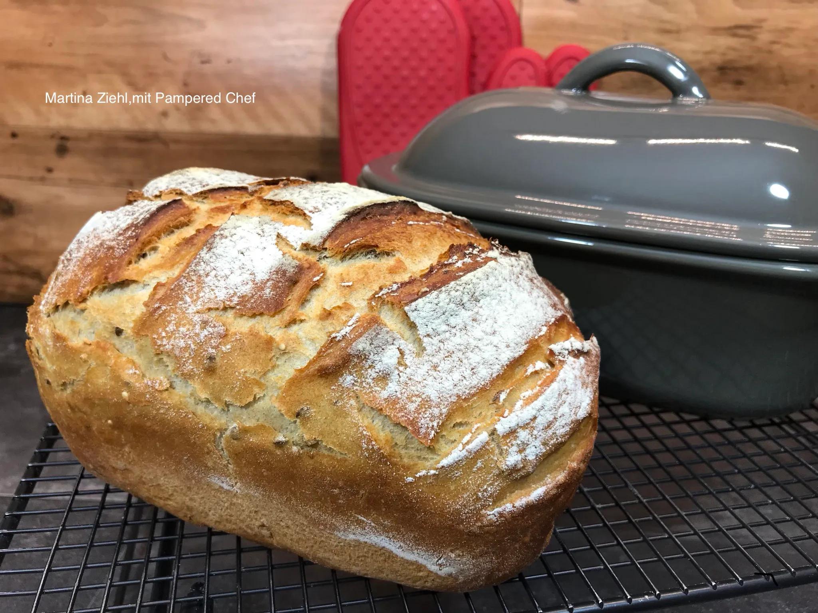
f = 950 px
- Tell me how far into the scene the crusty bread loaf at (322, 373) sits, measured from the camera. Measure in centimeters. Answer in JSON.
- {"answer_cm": 43}
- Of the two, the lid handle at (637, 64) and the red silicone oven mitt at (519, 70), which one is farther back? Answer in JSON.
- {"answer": "red silicone oven mitt"}
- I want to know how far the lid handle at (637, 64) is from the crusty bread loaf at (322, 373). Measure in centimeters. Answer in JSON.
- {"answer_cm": 28}
